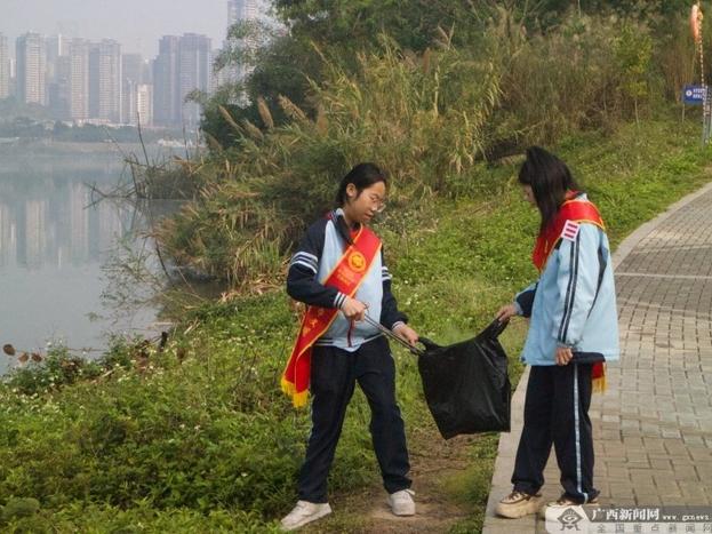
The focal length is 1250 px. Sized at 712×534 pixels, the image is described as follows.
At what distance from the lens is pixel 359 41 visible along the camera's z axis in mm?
32440

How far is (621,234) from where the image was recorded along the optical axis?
49.1ft

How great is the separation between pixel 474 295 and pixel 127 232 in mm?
14202

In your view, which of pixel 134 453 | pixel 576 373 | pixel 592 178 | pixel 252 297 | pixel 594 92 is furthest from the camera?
pixel 594 92

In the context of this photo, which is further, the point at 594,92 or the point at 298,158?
the point at 594,92

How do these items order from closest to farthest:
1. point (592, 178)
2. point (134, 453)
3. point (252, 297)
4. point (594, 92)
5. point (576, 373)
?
point (576, 373)
point (134, 453)
point (252, 297)
point (592, 178)
point (594, 92)

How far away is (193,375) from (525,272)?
5490 millimetres

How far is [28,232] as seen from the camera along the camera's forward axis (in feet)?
98.1

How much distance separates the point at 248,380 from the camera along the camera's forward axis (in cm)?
741

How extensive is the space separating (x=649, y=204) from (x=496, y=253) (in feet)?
13.4

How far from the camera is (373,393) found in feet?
17.6

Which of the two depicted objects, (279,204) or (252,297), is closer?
(252,297)

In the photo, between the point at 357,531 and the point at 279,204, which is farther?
the point at 279,204

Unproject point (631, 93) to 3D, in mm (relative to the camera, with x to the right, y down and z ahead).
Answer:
(5259, -3317, 23833)

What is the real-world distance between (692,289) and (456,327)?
2850 millimetres

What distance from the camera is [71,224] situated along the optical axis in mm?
31666

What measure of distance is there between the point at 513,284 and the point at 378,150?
23.8 feet

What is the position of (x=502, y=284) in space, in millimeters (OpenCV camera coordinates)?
(1424, 167, 12139)

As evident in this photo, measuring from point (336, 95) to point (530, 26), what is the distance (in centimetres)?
1084

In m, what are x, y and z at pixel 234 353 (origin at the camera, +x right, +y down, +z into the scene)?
(-0.89, 0.64, 9.15)

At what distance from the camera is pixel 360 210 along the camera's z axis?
528cm

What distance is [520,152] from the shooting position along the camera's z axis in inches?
903

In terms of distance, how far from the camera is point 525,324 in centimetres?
993
